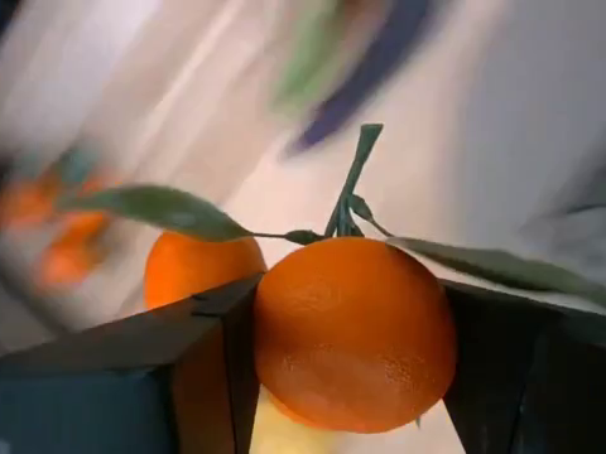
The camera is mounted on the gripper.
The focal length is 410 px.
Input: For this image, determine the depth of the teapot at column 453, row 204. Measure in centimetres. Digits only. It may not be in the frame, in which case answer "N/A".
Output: N/A
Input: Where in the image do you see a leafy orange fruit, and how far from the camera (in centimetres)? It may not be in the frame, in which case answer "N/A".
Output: column 355, row 333, 7.5 centimetres
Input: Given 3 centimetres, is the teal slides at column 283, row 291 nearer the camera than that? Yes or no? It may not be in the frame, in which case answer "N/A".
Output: N/A
